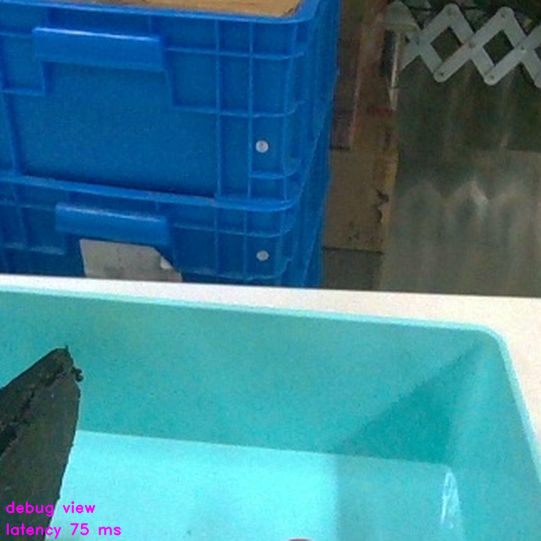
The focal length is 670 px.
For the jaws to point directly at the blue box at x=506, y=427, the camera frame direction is down.
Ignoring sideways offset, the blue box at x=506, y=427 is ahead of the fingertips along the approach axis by 148 mm.
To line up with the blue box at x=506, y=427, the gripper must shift right.
